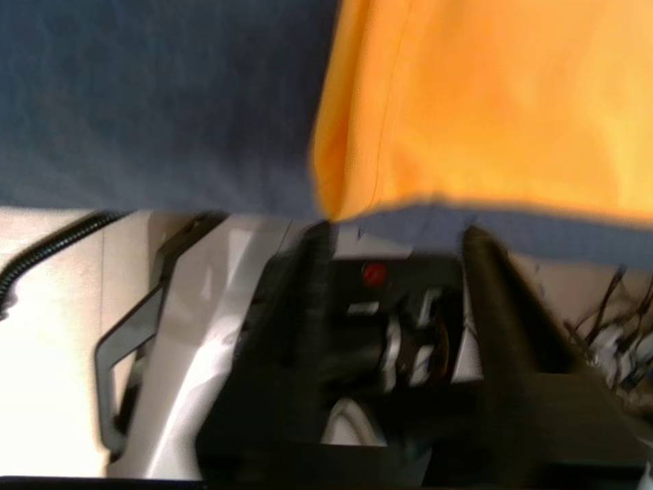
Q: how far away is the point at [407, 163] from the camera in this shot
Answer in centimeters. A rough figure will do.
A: 13 centimeters
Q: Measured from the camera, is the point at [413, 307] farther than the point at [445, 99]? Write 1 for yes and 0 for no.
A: 1
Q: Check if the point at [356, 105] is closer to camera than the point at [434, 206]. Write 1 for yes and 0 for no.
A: 1
